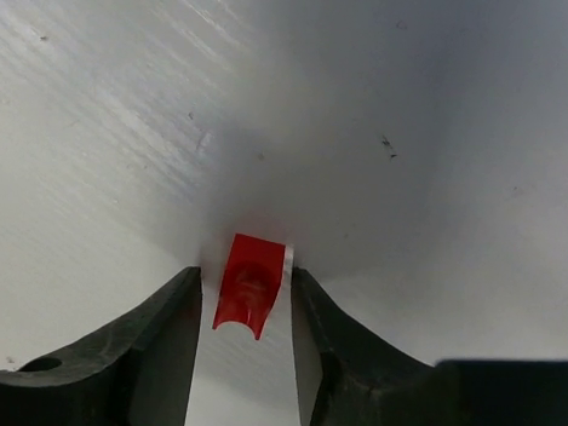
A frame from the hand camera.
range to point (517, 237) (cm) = 14
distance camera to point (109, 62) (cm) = 12
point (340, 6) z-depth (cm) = 11
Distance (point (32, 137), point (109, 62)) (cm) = 3
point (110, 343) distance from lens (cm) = 8
